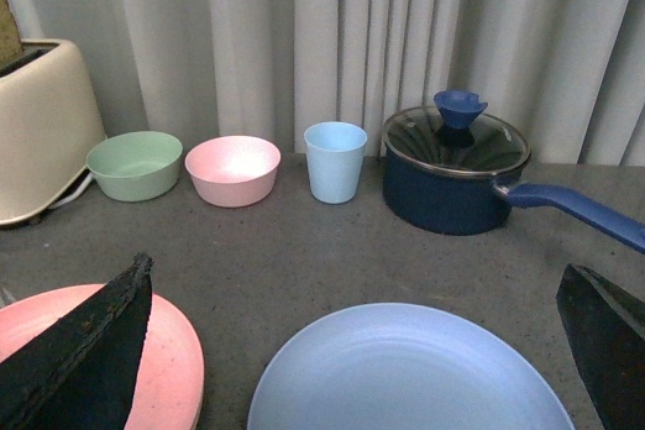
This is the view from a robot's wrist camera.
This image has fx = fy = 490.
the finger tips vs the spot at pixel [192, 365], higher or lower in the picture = higher
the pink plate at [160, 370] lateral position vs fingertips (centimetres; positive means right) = -12.5
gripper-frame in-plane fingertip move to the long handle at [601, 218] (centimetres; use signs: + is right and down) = [24.8, 18.5]
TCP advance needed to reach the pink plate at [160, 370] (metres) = 0.173
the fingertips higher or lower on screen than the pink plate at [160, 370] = higher
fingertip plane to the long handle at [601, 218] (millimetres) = 277
